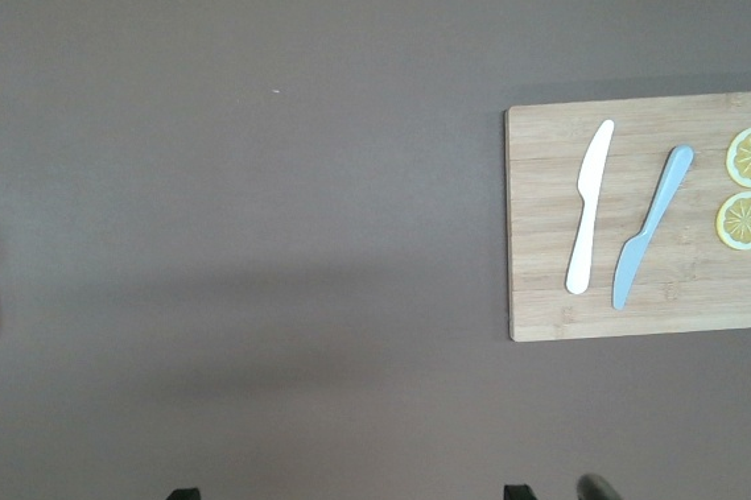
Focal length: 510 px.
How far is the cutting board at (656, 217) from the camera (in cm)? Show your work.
Real size ≈ 23.8 cm
Opposite edges: (649, 97), (664, 333)
Size in the image = √((664 − 649)² + (333 − 97)²) = 236 px
Depth = focal length × real size ÷ size in the image = 510 × 23.8 ÷ 236 = 51.4 cm
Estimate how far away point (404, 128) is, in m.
0.51
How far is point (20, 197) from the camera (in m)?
0.52
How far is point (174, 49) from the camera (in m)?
0.50
